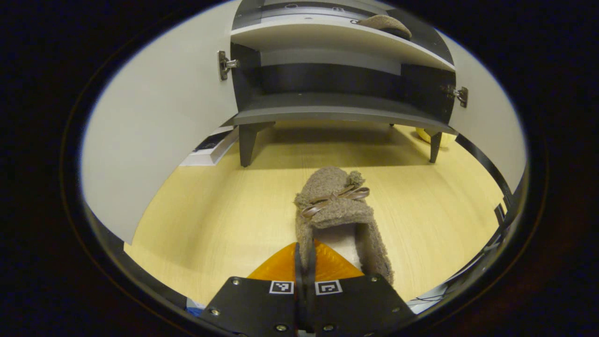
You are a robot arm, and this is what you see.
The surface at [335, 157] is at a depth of 32 centimeters.
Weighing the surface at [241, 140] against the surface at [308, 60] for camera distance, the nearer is the surface at [241, 140].
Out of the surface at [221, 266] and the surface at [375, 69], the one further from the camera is the surface at [375, 69].
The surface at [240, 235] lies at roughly 18 centimeters from the camera.
